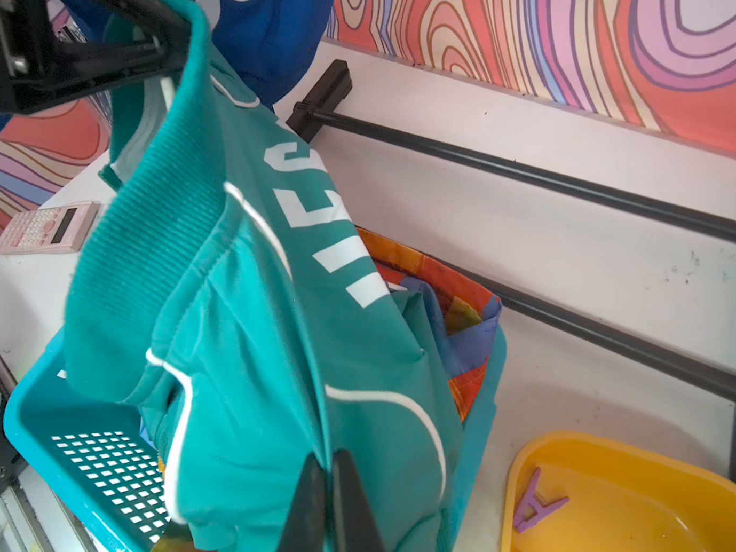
(1) How far into the scene is the yellow tray seen at (635, 464), counting from the camera?
A. 29cm
B. 17cm
C. 10cm
D. 50cm
Solution: A
(2) Guess how far the purple clothespin seen at (536, 506) is from the lens.
A. 60cm
B. 31cm
Solution: B
(3) Next: the teal jacket seen at (254, 304) or the rainbow patchwork jacket seen at (452, 304), which is closer to the camera?
A. the rainbow patchwork jacket
B. the teal jacket
Solution: B
(4) Do you think the spot at (496, 239) or the spot at (648, 103) is closer to the camera?
A. the spot at (496, 239)
B. the spot at (648, 103)
Solution: A
(5) What's the additional depth of the spot at (624, 16) compared with the spot at (633, 376)?
A. 7cm
B. 10cm
C. 5cm
Solution: B
(6) Please tell me the depth of the spot at (88, 173) as seen from the camera.
A. 31cm
B. 103cm
C. 190cm
D. 56cm
Solution: D
